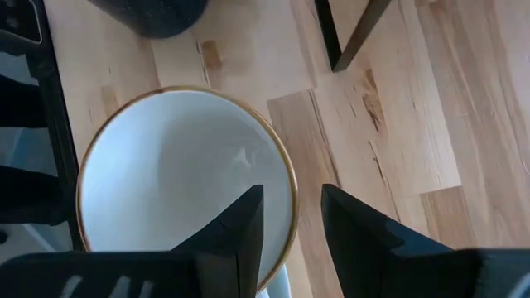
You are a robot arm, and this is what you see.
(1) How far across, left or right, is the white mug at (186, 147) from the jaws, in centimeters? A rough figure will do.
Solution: left 6
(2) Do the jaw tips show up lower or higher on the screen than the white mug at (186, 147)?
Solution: Lower.
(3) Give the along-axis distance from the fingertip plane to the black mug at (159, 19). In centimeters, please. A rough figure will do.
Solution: 13
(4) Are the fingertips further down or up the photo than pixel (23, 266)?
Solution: Up.
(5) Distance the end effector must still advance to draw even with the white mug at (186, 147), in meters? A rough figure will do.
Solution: 0.04
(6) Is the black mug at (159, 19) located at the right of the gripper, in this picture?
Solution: No.
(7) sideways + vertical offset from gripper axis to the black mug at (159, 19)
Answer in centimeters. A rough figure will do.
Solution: left 10 and up 8
